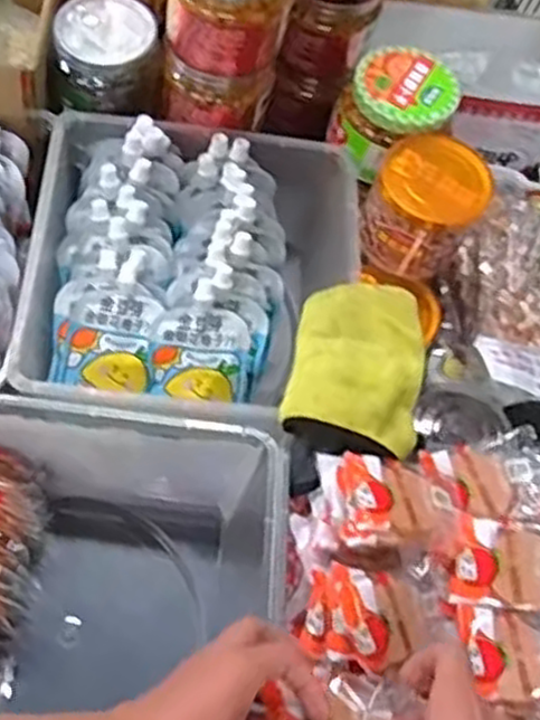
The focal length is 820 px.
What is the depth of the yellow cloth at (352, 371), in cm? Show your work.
Endpoints: (356, 281), (356, 450)
Physical span ≈ 13.7 cm
Span in pixels = 450 − 281 = 169 px
Distance = focal length × physical span / span in pixels = 820 × 13.7 / 169 = 66.5 cm
